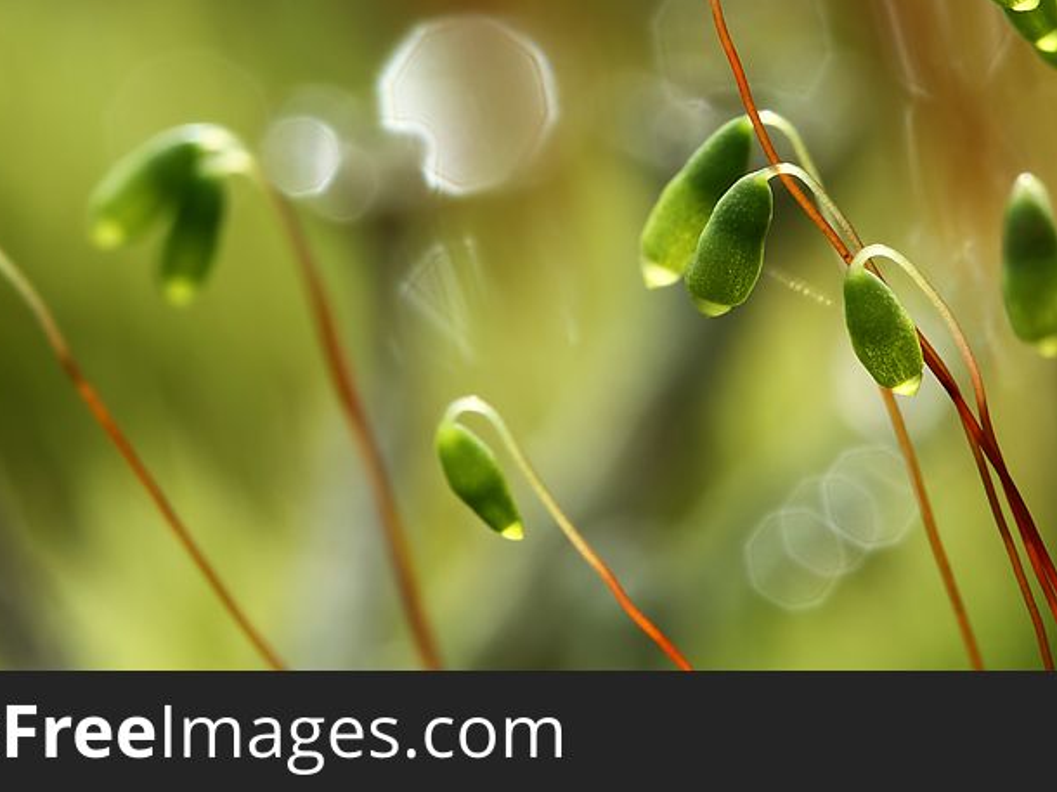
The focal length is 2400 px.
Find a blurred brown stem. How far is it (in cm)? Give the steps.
Pixel: (359, 430)
Edges: (259, 170), (435, 666)
Size in the image = sqrt((435 - 259)^2 + (666 - 170)^2) = 526 px
True size ≈ 1.0 cm
Depth = focal length * true size / size in the image = 2400 * 1.0 / 526 = 4.6 cm
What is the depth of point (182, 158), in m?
0.046
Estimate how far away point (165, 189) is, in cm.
4.6
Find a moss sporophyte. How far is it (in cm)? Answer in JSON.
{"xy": [754, 203], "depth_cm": 3.8}
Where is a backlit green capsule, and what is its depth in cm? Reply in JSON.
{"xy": [1038, 271], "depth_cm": 3.7}
